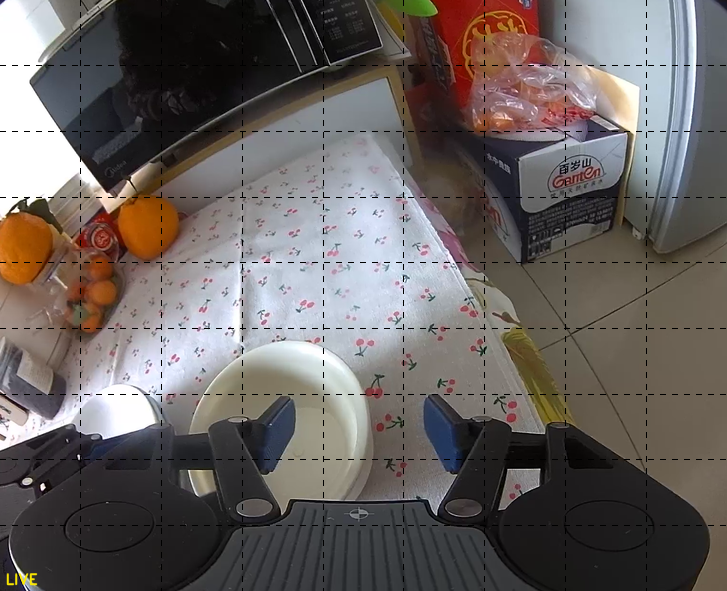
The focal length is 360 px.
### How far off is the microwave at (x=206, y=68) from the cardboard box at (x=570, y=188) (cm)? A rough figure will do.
The 3D distance between the cardboard box at (x=570, y=188) and the microwave at (x=206, y=68) comes to 58 cm.

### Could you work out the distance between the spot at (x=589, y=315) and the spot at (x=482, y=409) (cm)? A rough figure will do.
Measured point to point, the spot at (x=589, y=315) and the spot at (x=482, y=409) are 45 cm apart.

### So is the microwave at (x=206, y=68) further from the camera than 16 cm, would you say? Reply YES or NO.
YES

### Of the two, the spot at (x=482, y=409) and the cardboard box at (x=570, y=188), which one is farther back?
Between the spot at (x=482, y=409) and the cardboard box at (x=570, y=188), the object deeper in the scene is the cardboard box at (x=570, y=188).

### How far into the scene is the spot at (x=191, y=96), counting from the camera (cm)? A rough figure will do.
The image puts the spot at (x=191, y=96) at a depth of 37 cm.

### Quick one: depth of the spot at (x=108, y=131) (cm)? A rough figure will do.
Seen from the camera, the spot at (x=108, y=131) lies at a depth of 35 cm.

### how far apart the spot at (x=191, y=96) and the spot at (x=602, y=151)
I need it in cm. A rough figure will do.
The distance separating the spot at (x=191, y=96) and the spot at (x=602, y=151) is roughly 63 cm.

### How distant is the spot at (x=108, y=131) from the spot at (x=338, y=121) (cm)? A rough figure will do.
The vector from the spot at (x=338, y=121) to the spot at (x=108, y=131) has a length of 33 cm.

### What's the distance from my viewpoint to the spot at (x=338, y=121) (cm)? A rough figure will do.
Measured from the camera, the spot at (x=338, y=121) is 49 cm away.

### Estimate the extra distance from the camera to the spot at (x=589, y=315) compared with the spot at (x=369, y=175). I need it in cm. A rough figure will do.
The front-to-back separation from the spot at (x=369, y=175) back to the spot at (x=589, y=315) is 13 cm.

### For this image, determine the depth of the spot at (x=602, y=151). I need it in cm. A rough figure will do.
Looking through the camera, the spot at (x=602, y=151) is about 46 cm away.

